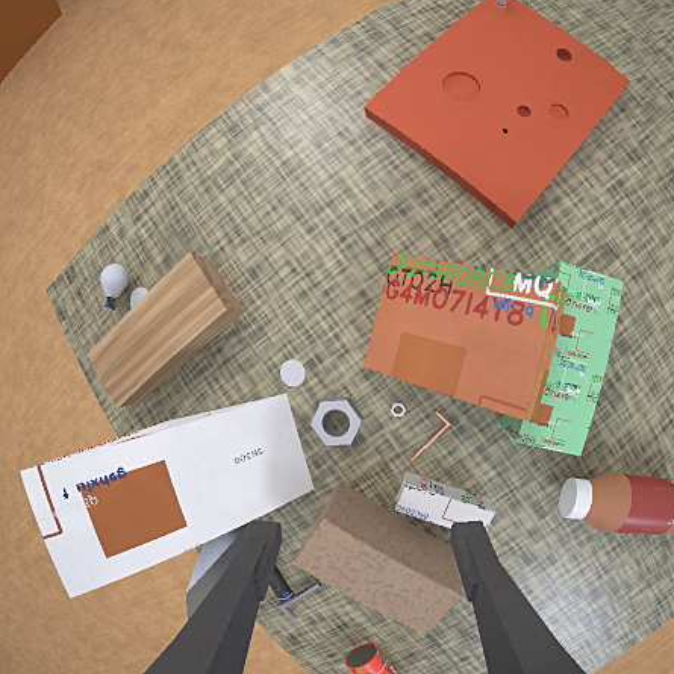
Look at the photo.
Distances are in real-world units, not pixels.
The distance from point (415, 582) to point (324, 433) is 12.1 centimeters.
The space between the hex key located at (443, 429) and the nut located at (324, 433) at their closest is 4.4 centimeters.
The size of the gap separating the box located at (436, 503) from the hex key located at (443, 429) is 1.0 centimeters.
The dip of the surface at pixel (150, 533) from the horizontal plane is 55 degrees.
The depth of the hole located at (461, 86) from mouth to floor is 0.4 centimeters.
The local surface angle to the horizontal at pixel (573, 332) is 0 degrees.
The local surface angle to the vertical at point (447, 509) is 90 degrees.
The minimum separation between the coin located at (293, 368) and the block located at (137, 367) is 5.1 centimeters.
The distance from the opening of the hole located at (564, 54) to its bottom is 0.9 centimeters.
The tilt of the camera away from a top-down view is 10 degrees.
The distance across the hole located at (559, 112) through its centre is 1.6 centimeters.
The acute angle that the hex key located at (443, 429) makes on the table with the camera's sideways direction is 46 degrees.
